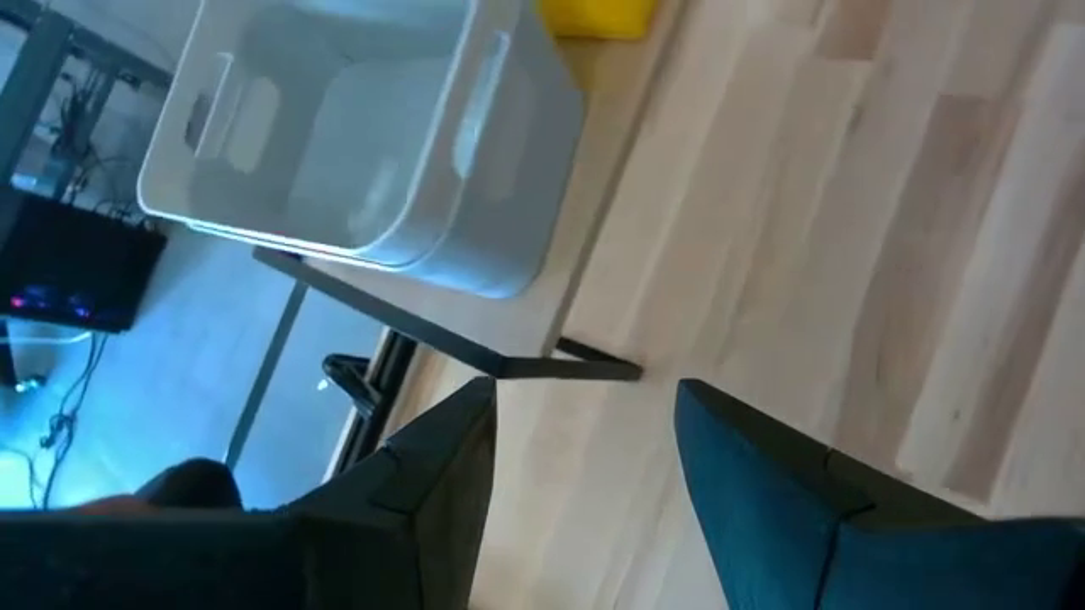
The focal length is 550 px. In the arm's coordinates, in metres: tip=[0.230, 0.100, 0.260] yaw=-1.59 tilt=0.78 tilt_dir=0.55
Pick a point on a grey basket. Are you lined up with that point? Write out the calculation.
Grey basket: at (355, 153)
Where the gripper would land if lowered vertically: (771, 448)
Error right in the image ≈ -0.203 m
Error up in the image ≈ 0.178 m
Image right, in the arm's axes = (cos(yaw), sin(yaw)) = (cos(-1.59), sin(-1.59)) = (-0.019, -1.000)
Image up, in the arm's axes = (-sin(yaw), cos(yaw)) = (1.000, -0.019)
Move = error right · image right + error up · image up = -0.203 · (-0.019, -1.000) + 0.178 · (1.000, -0.019) = (0.182, 0.200) m
Target = tip + move = (0.230, 0.100) + (0.182, 0.200) = (0.412, 0.300) m
Distance to move = √(0.182² + 0.200²) = 0.270 m
Lined up (within 0.02 m)? 0.270 ≥ 0.02, so no
